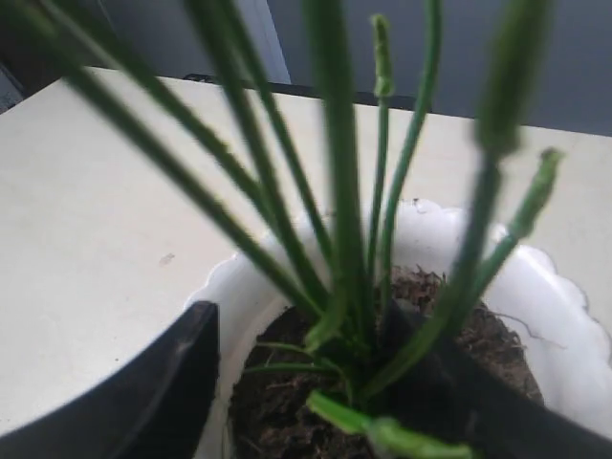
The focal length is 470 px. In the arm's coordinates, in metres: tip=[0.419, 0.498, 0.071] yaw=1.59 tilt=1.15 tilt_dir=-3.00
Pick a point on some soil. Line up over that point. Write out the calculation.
Soil: at (426, 288)
Going straight down, the gripper lands at: (356, 444)
Gap right in the image: about 0.035 m
Gap up in the image: about 0.033 m
Image right, in the arm's axes = (cos(yaw), sin(yaw)) = (cos(1.59), sin(1.59)) = (-0.019, 1.000)
Image up, in the arm's axes = (-sin(yaw), cos(yaw)) = (-1.000, -0.019)
Move = gap right * image right + gap up * image up = 0.035 * (-0.019, 1.000) + 0.033 * (-1.000, -0.019) = (-0.034, 0.034) m
Goal = tip + move = (0.419, 0.498) + (-0.034, 0.034) = (0.385, 0.532) m
Distance to move = sqrt((-0.034)^2 + 0.034^2) = 0.048 m
Lined up already (within 0.02 m)? 0.048 >= 0.02, so no
